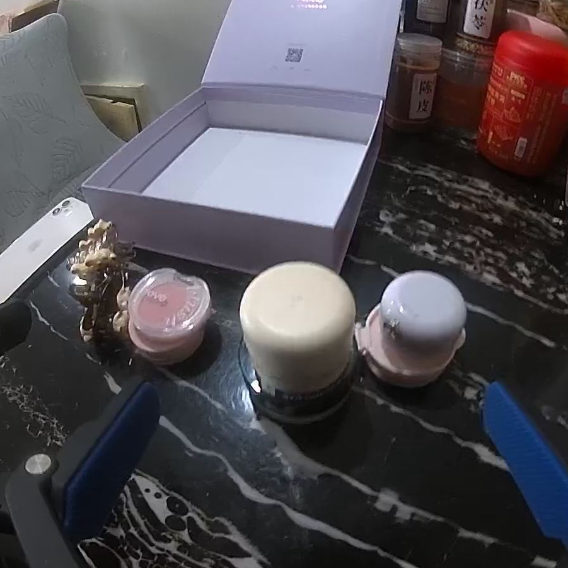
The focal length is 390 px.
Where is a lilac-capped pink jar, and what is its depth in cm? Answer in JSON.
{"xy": [416, 329], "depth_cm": 20.1}
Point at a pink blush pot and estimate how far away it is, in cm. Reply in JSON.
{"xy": [170, 319], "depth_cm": 22.5}
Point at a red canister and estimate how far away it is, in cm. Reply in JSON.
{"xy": [529, 108], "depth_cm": 33.7}
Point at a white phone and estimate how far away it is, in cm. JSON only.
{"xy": [31, 250], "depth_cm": 30.3}
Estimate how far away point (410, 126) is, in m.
0.450
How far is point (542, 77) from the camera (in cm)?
30.9
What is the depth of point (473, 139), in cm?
45.5
